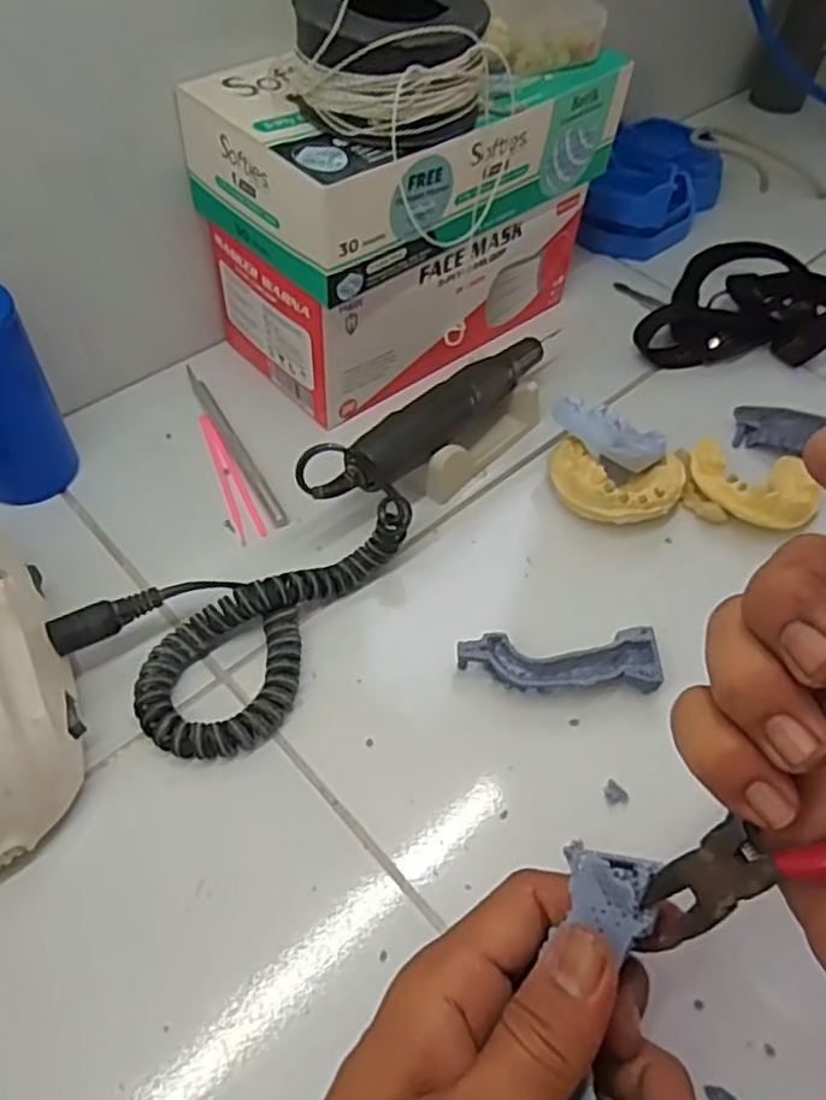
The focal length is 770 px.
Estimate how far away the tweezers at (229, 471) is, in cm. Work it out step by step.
Opposite edges: (205, 414), (258, 536)
Actual size across the line of sight ≈ 7.3 cm
Size in pixels = √((258 − 205)² + (536 − 414)²) = 133 px
Distance = focal length × actual size ÷ size in pixels = 770 × 7.3 ÷ 133 = 42.3 cm
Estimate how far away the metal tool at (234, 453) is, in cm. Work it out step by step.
Opposite edges: (186, 367), (284, 526)
Actual size across the line of sight ≈ 10.5 cm
Size in pixels = √((284 − 186)² + (526 − 367)²) = 187 px
Distance = focal length × actual size ÷ size in pixels = 770 × 10.5 ÷ 187 = 43.2 cm
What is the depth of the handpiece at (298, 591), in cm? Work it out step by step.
Opposite edges: (61, 656), (537, 339)
Actual size across the line of sight ≈ 28.0 cm
Size in pixels = √((537 − 61)² + (656 − 339)²) = 572 px
Distance = focal length × actual size ÷ size in pixels = 770 × 28.0 ÷ 572 = 37.7 cm
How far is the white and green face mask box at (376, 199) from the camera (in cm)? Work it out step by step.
Opposite edges: (185, 165), (610, 156)
Actual size across the line of sight ≈ 22.0 cm
Size in pixels = √((610 − 185)² + (165 − 156)²) = 425 px
Distance = focal length × actual size ÷ size in pixels = 770 × 22.0 ÷ 425 = 39.9 cm
